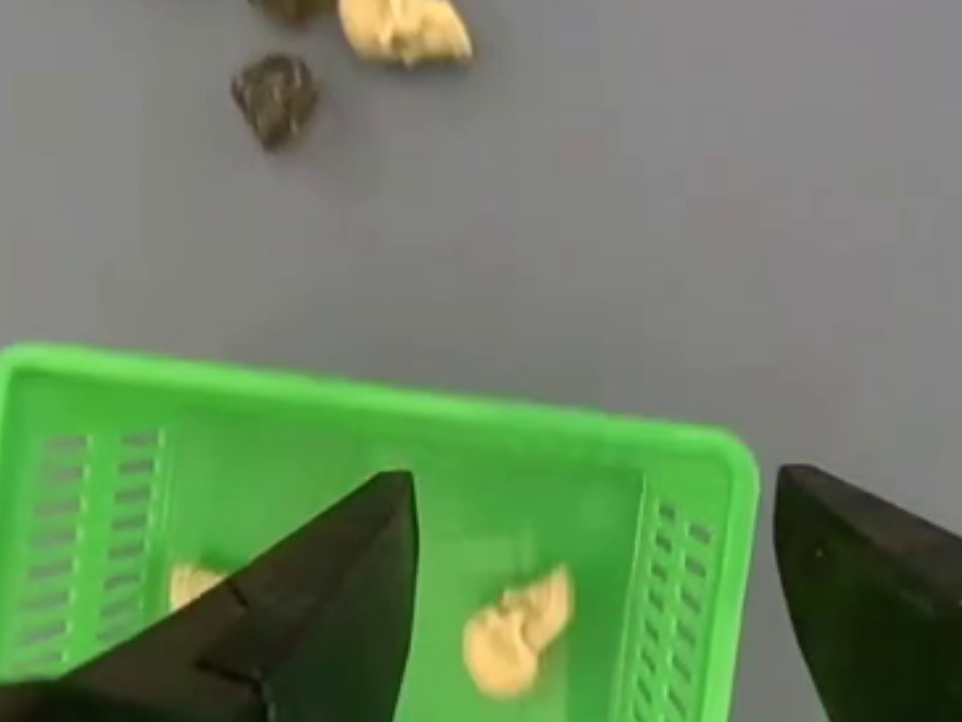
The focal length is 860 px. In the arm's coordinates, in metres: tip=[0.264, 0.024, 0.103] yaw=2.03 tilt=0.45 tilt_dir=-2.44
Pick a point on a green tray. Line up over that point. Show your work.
Green tray: at (72, 467)
Spot straight below the gripper: (602, 479)
Offset right in the picture ~ -0.117 m
Offset up in the picture ~ 0.003 m
Picture right, in the arm's axes = (cos(yaw), sin(yaw)) = (cos(2.03), sin(2.03)) = (-0.443, 0.896)
Picture up, in the arm's axes = (-sin(yaw), cos(yaw)) = (-0.896, -0.443)
Move = offset right * picture right + offset up * picture up = -0.117 * (-0.443, 0.896) + 0.003 * (-0.896, -0.443) = (0.049, -0.106) m
Target = tip + move = (0.264, 0.024) + (0.049, -0.106) = (0.313, -0.082) m
Length of the move = sqrt(0.049**2 + (-0.106)**2) = 0.117 m
Already lined up (within 0.02 m)? 0.117 >= 0.02, so no
